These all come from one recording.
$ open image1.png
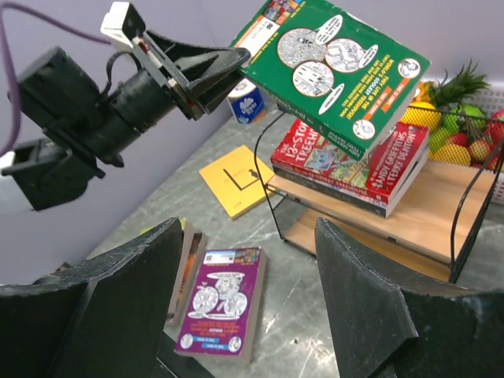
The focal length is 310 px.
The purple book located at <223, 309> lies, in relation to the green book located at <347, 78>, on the left side of it in the image.
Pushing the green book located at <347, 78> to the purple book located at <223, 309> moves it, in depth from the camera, farther
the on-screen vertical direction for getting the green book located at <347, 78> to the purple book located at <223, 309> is down
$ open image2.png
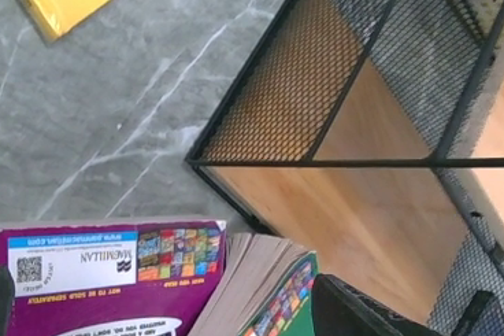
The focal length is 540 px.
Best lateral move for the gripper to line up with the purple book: left.
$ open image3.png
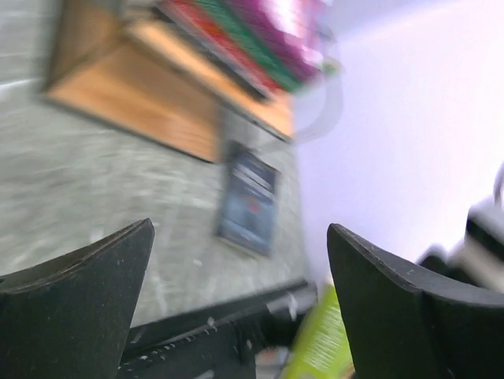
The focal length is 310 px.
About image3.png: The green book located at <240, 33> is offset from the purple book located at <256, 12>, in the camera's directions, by 0.015 m to the left, 0.006 m down and 0.025 m forward.
